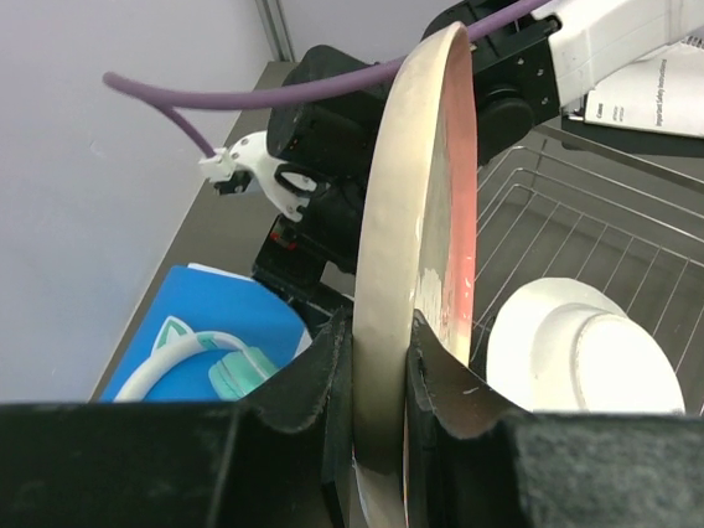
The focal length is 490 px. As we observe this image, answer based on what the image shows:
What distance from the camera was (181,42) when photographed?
62.4cm

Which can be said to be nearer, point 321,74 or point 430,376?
point 430,376

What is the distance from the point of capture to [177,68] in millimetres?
623

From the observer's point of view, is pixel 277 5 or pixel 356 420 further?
pixel 277 5

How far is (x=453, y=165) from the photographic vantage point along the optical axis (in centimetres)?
23.4

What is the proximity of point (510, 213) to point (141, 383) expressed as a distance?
46.5 cm

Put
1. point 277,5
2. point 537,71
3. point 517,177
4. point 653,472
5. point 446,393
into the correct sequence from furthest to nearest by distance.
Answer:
point 277,5
point 517,177
point 537,71
point 446,393
point 653,472

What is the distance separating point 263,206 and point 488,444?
649mm

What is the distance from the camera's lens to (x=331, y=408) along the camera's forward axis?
0.260 feet

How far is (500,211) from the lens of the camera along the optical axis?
0.60m

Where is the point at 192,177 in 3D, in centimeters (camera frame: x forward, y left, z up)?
(68.2, 22.1, 12.0)

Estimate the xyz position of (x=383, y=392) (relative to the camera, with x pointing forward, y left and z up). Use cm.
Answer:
(10.8, -0.7, -2.8)

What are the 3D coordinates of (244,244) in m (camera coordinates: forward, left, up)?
(0.634, 0.138, 0.025)

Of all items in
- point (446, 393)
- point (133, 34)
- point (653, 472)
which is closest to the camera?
point (653, 472)

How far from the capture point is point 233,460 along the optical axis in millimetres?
37

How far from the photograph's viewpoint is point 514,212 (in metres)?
0.59

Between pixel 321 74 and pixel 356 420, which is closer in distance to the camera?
pixel 356 420

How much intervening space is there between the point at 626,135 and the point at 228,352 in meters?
0.58

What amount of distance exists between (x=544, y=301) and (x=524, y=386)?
83 mm

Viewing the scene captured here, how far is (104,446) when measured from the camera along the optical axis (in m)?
0.03

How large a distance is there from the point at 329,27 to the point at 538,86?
65.3 cm

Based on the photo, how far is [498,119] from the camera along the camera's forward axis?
0.849ft

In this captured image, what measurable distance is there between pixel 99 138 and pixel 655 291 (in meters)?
0.62
